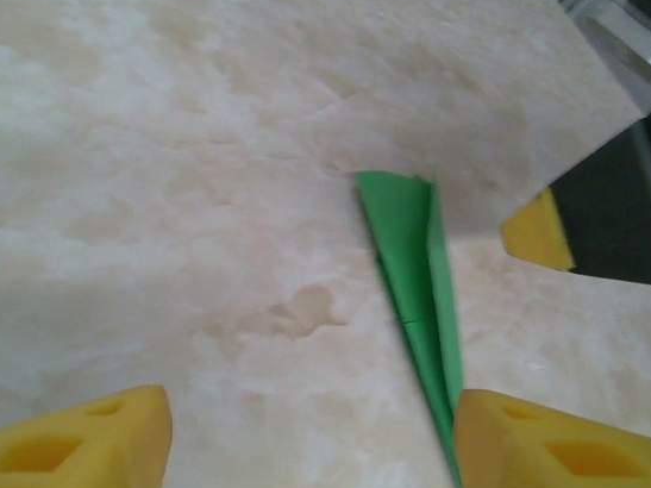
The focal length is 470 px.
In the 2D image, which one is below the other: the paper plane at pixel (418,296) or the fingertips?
The fingertips.
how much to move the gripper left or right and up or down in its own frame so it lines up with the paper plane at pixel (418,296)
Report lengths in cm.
Right by 6.3 cm and down by 8.1 cm.
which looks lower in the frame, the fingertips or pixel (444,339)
The fingertips.
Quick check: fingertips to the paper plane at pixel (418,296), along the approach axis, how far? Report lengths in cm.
About 16.7 cm.
